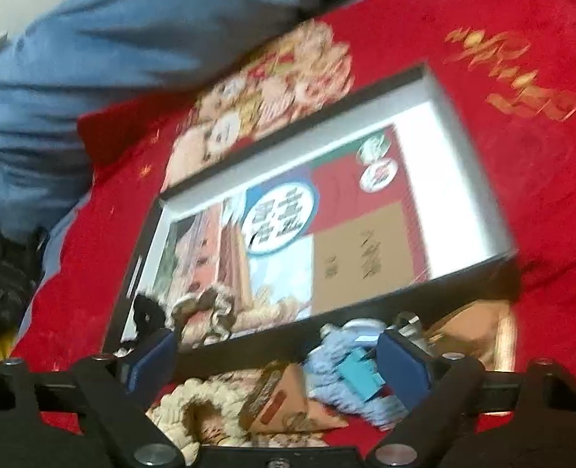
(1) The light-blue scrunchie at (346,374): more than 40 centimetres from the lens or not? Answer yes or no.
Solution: No
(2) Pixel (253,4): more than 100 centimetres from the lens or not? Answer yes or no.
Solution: No
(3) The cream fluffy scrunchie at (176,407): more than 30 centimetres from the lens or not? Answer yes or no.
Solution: No
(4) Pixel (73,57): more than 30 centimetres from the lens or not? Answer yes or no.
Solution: Yes
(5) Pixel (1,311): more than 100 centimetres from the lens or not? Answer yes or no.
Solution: No
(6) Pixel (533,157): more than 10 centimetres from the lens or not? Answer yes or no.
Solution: Yes
